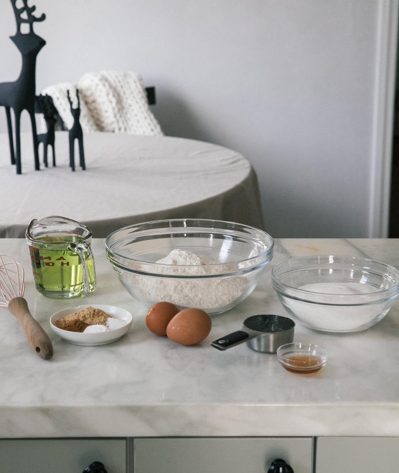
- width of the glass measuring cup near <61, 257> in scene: 86 mm
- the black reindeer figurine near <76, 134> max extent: 219 mm
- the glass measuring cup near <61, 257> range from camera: 1069 mm
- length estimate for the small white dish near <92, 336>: 97 mm
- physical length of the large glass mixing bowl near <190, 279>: 210 mm
